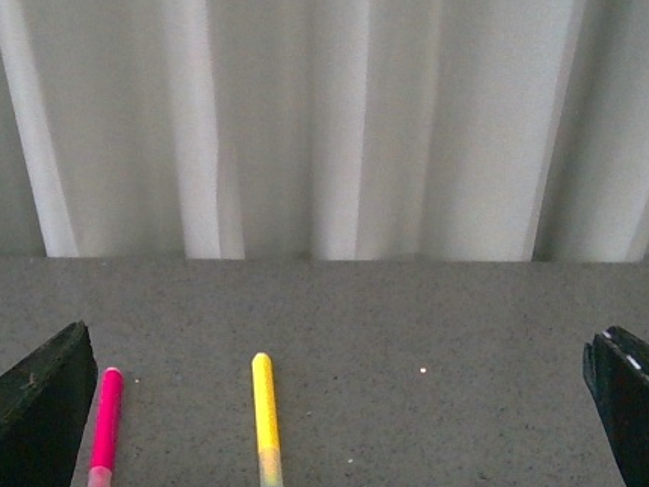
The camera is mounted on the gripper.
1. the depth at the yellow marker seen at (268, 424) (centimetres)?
Around 45.0 cm.
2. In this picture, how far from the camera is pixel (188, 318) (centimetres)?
56.5 cm or so.
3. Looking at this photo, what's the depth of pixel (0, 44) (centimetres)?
49.9 cm from the camera.
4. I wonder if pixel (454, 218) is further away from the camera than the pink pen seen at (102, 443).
yep
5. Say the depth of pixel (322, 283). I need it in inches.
Close to 24.5 in.
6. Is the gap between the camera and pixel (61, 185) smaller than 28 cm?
nope
